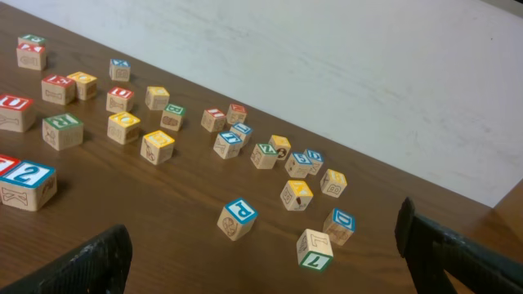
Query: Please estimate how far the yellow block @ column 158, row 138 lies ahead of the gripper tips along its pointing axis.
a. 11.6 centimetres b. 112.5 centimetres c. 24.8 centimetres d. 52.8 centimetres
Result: c
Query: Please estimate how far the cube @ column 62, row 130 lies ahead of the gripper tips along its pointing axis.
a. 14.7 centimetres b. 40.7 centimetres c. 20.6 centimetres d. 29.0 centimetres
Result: c
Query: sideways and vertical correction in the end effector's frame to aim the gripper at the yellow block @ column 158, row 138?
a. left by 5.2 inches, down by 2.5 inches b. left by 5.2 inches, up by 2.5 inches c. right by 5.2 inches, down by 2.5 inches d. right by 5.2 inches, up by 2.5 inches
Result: a
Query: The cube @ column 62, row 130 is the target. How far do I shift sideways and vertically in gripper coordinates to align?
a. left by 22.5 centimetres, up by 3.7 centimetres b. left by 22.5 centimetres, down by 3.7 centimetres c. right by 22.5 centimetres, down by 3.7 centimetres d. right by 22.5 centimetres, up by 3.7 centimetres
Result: b
